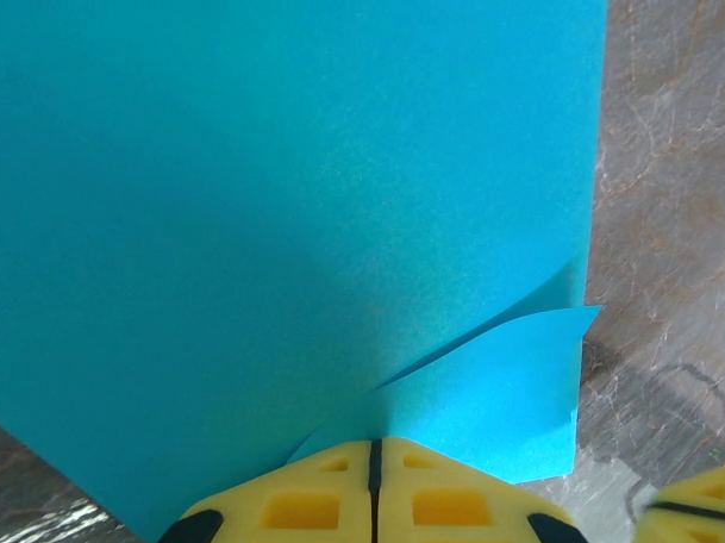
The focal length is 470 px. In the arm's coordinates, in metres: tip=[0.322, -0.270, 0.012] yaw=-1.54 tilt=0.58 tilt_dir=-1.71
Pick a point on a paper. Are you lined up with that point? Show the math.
Paper: pixel (291, 214)
Spot straight below the gripper: (370, 457)
Offset right in the picture ≈ -0.010 m
Offset up in the picture ≈ 0.055 m
Picture right, in the arm's axes = (cos(yaw), sin(yaw)) = (cos(-1.54), sin(-1.54)) = (0.031, -1.000)
Picture up, in the arm's axes = (-sin(yaw), cos(yaw)) = (1.000, 0.031)
Move = offset right * picture right + offset up * picture up = -0.010 * (0.031, -1.000) + 0.055 * (1.000, 0.031) = (0.055, 0.012) m
Target = tip + move = (0.322, -0.270) + (0.055, 0.012) = (0.377, -0.258) m
Length of the move = sqrt(0.055^2 + 0.012^2) = 0.056 m
Lined up (within 0.02 m)? 0.056 >= 0.02, so no
